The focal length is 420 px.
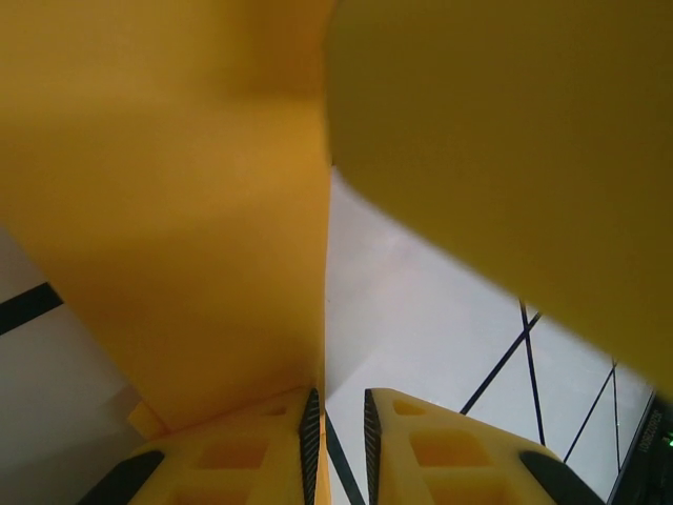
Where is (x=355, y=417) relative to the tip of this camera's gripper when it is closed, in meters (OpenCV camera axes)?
(0.004, 0.008, 0.015)

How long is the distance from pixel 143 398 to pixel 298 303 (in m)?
0.033

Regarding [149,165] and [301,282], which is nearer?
[149,165]

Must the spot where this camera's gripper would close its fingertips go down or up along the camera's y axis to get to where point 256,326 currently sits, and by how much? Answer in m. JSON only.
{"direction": "up", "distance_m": 0.021}

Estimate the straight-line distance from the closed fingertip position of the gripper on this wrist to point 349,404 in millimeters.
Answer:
14

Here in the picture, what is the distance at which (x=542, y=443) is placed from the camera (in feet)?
0.643

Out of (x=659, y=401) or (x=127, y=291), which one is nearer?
(x=127, y=291)

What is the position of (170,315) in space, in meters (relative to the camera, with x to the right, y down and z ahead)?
(-0.027, 0.010, 0.069)

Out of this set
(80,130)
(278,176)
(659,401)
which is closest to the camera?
(80,130)

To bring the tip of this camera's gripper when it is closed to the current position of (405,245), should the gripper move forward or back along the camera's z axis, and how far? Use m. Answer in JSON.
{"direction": "forward", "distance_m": 0.021}

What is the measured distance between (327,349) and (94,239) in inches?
2.26

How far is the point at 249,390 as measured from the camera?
81 mm

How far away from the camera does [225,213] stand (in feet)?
0.239

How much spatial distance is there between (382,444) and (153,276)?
45mm

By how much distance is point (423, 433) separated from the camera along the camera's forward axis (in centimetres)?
6.9

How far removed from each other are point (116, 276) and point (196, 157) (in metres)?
0.023

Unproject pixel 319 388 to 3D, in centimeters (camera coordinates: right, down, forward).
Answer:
(-0.4, 3.1, 9.7)

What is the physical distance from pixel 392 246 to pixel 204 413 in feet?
0.202

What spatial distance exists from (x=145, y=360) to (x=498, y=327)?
0.420 feet

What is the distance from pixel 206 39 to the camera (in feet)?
0.221

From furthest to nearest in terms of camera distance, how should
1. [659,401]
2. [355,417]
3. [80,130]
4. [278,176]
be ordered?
1. [659,401]
2. [355,417]
3. [278,176]
4. [80,130]

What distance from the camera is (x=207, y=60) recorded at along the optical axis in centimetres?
6.8

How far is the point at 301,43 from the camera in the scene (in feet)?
0.260

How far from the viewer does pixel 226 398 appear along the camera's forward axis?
0.256 feet

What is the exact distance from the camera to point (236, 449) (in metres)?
0.070

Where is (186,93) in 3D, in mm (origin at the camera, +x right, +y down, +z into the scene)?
(-24, -26, 66)

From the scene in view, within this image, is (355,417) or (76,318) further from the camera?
(355,417)
